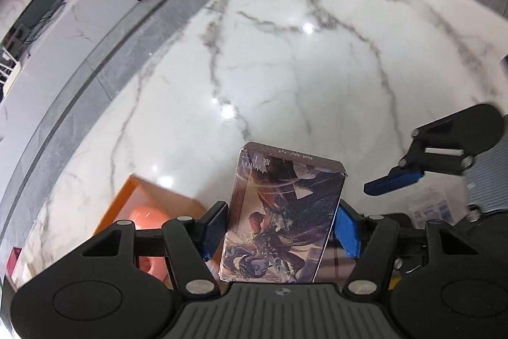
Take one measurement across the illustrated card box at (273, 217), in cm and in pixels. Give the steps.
True span: about 5.2 cm
Opposite edges: (228, 209), (332, 228)
Apparent span = sqrt((332 - 228)^2 + (228 - 209)^2) = 106 px
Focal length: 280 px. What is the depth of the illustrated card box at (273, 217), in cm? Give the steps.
Distance = focal length * true span / apparent span = 280 * 5.2 / 106 = 13.7 cm
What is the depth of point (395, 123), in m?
0.300
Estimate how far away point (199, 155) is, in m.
0.344
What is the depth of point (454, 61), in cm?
31.0
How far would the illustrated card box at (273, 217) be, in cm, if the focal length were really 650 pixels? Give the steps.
Distance = focal length * true span / apparent span = 650 * 5.2 / 106 = 31.9 cm
